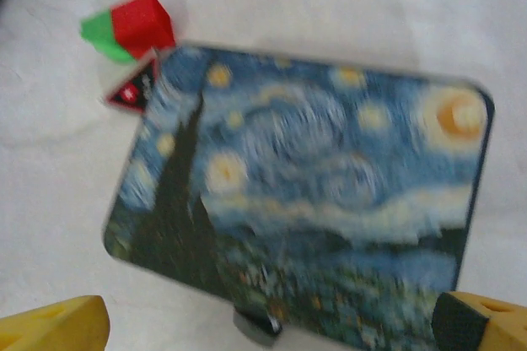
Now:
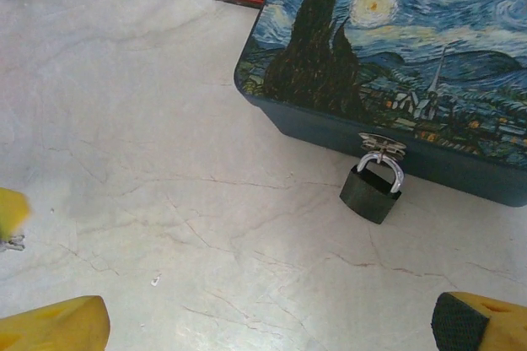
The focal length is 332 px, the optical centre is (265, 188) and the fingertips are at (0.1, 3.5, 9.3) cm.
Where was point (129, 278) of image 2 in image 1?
out of view
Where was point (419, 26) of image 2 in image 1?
[266, 198]
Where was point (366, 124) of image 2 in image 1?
[224, 298]
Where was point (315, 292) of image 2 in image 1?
out of view
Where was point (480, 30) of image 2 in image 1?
[316, 206]
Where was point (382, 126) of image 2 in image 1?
[238, 301]
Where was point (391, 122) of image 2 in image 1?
[246, 298]
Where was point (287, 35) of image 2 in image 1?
[152, 198]
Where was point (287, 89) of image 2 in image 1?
[152, 257]
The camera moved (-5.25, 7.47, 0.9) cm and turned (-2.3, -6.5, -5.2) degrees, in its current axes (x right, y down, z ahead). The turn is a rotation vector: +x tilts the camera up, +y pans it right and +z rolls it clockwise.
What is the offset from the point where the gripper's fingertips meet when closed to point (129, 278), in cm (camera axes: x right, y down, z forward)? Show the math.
Match in image 1: out of view, so can't triangulate
Estimated depth ≈ 27.0 cm
Right of the camera = (x − centre x) × depth / focal length = (129 − 265) × 27.0 / 332 = -11.1 cm
Down from the camera = (y − centre y) × depth / focal length = (278 − 188) × 27.0 / 332 = 7.3 cm
From the fingertips = (right, down, depth) − fingertips = (-11.1, 7.3, 27.0) − (0.1, 3.5, 9.3) = (-11.2, 3.8, 17.7) cm
Would closing now pinch that exact spot? no
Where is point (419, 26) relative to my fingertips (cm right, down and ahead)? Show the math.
Match in image 1: (266, 198)
Lens distortion: small
Corrected for the turn = (266, 198) rotated by (2.3, 6.5, 5.2) degrees = (303, 186)
Parallax in y = 186 − 26 = 160 px
Pixels from centre = 186 − 188 = -2 px
Depth = (focal length × move down − pixels from centre × move ahead) / parallax = (332 × 7.47 − (-2) × 0.9) / 160 = (2480.04 − (-1.8)) / 160 = 2481.84 / 160 = 15.5 cm
Right of the camera = (x − centre x) × depth / focal length = (419 − 265) × 15.5 / 332 = 7.2 cm
Down from the camera = (y − centre y) × depth / focal length = (26 − 188) × 15.5 / 332 = -7.6 cm
From the fingertips = (right, down, depth) − fingertips = (7.2, -7.6, 15.5) − (0.1, 3.5, 9.3) = (7.1, -11.1, 6.2) cm
Would closing now pinch that exact spot? no
